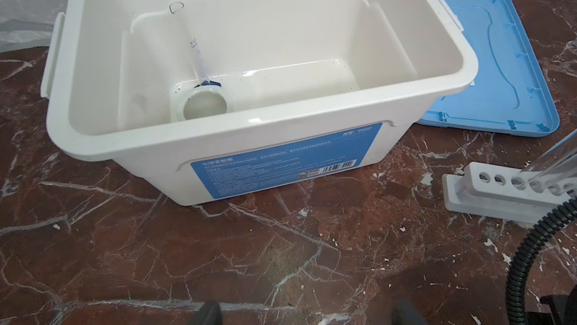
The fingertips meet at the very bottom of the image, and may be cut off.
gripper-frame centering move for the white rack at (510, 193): 237 mm right; 94 mm down
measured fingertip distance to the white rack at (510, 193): 329 mm
